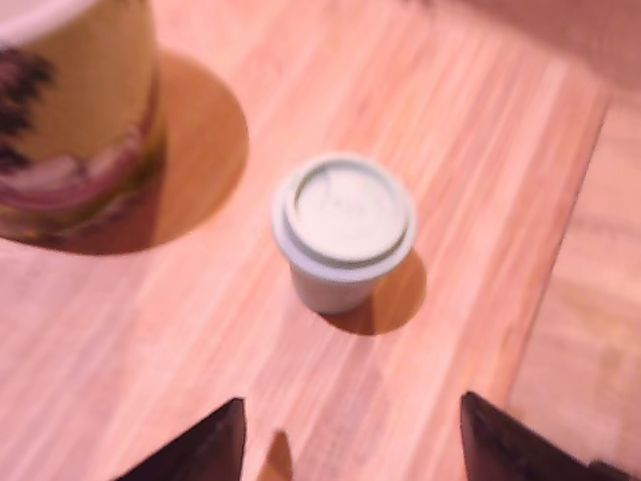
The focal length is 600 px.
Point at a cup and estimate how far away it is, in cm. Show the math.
Location: (344, 220)
Edges: (287, 178), (385, 275)
Size in the image = √((385 − 287)² + (275 − 178)²) = 138 px
Physical size ≈ 3.4 cm
Depth = focal length × physical size ÷ size in the image = 600 × 3.4 ÷ 138 = 14.8 cm
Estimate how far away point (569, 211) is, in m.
0.20
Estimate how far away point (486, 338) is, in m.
0.18
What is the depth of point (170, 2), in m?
0.23
